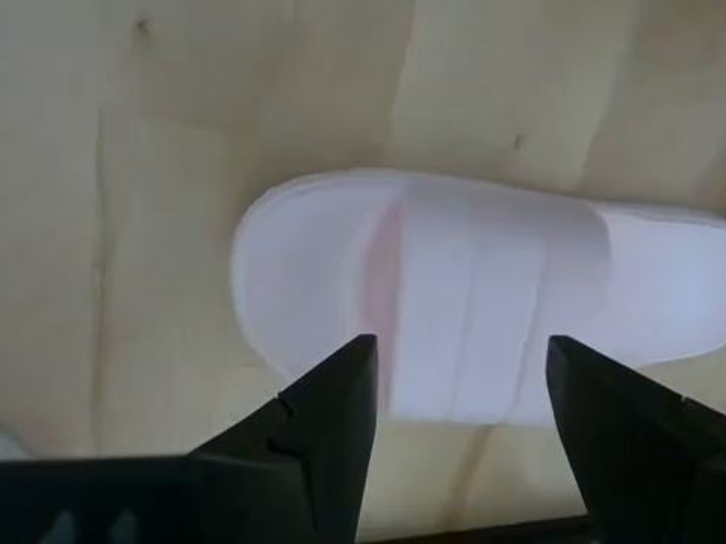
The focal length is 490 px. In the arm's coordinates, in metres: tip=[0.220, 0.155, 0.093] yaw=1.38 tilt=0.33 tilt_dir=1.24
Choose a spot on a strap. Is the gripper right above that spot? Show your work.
Strap: pixel (472, 327)
Where the gripper would land: (405, 279)
Offset right in the picture ≈ 0.022 m
Offset up in the picture ≈ -0.018 m
Picture right, in the arm's axes = (cos(yaw), sin(yaw)) = (cos(1.38), sin(1.38)) = (0.190, 0.982)
Picture up, in the arm's axes = (-sin(yaw), cos(yaw)) = (-0.982, 0.190)
Move = offset right * picture right + offset up * picture up = 0.022 * (0.190, 0.982) + (-0.018) * (-0.982, 0.190) = (0.022, 0.018) m
Target = tip + move = (0.220, 0.155) + (0.022, 0.018) = (0.242, 0.173) m
Distance to move = sqrt(0.022^2 + 0.018^2) = 0.028 m
Lined up (within 0.02 m)? 0.028 >= 0.02, so no
